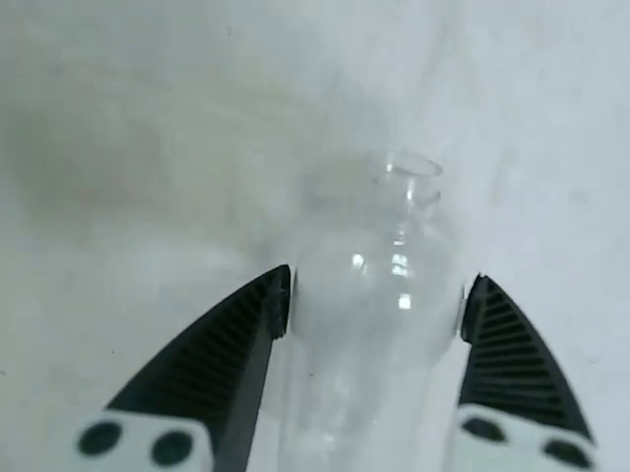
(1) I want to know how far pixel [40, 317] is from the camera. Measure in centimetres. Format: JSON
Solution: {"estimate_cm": 16.0}
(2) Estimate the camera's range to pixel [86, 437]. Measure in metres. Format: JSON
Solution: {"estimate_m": 0.074}
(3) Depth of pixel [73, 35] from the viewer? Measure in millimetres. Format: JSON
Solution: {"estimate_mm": 125}
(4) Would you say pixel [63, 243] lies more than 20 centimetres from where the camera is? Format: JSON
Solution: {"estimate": false}
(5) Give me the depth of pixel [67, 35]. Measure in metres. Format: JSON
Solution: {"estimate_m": 0.125}
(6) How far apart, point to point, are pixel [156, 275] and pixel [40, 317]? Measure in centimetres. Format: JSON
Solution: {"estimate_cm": 4.6}
